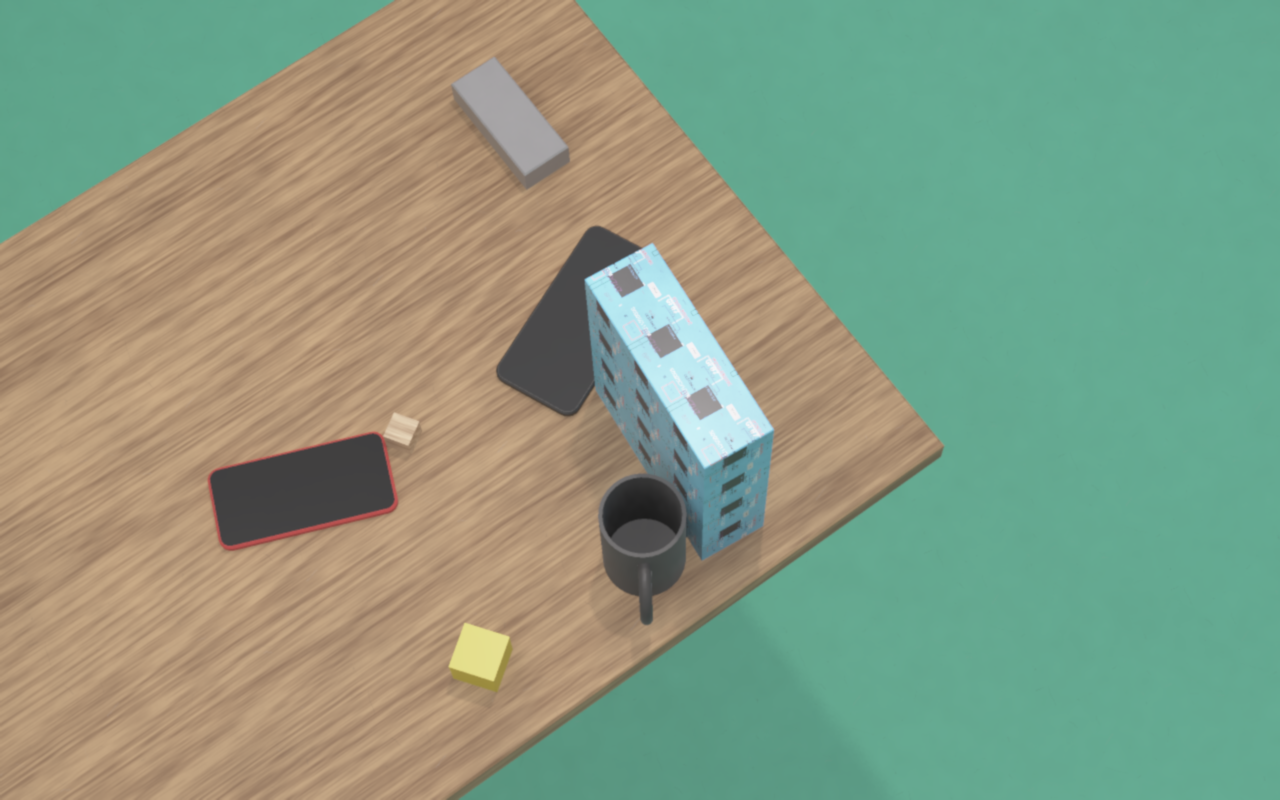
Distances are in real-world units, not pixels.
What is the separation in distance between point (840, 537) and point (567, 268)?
2.509 ft

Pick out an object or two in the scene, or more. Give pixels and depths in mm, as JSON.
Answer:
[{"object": "cube", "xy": [481, 657], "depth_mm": 1651}, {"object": "phone", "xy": [302, 491], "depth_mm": 1732}]

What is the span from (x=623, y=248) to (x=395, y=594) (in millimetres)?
343

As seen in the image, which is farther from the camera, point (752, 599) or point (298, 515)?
point (752, 599)

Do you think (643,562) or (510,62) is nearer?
(643,562)

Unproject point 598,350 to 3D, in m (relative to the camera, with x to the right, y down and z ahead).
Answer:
(-0.032, -0.038, 1.662)

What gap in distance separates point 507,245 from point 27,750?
1.820 ft

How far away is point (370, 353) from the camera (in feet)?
5.85

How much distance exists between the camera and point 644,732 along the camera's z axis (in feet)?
7.81

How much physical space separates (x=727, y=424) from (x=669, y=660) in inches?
36.51

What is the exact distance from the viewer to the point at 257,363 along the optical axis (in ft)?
5.85

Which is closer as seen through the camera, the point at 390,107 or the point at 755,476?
the point at 755,476

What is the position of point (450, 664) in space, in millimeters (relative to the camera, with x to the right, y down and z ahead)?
(-143, 200, 1650)

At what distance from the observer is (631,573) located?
165.0cm

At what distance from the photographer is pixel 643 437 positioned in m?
1.67

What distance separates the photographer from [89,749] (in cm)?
166.8

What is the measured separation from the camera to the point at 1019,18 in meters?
2.70

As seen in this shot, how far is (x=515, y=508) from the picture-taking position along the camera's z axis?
5.684 ft
